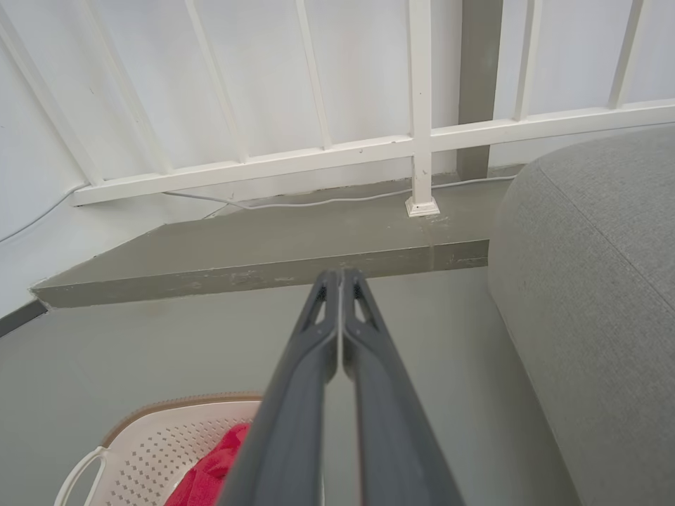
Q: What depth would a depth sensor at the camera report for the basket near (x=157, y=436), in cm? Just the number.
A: 45.6
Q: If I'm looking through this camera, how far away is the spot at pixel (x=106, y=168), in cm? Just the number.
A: 85.9
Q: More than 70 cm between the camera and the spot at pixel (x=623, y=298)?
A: nope
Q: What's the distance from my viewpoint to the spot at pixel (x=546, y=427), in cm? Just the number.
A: 47.9
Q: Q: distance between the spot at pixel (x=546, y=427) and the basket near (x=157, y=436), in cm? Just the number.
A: 53.6
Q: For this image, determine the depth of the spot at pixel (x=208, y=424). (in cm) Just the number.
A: 46.0
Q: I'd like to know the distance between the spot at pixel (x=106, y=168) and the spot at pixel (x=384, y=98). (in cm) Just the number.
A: 75.3
